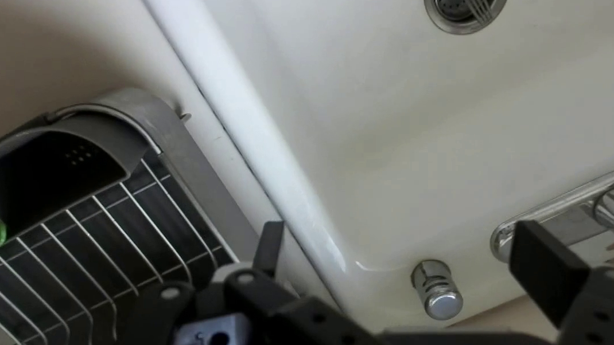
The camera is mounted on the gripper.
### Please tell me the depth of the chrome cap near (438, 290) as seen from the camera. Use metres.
0.423 m.

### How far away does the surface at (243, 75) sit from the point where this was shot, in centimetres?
39.5 cm.

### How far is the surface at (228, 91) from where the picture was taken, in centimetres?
39.6 cm.

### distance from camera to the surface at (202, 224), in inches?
16.3 in.

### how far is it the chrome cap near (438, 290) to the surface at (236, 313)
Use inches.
14.1 in.

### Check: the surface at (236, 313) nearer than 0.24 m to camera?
Yes.

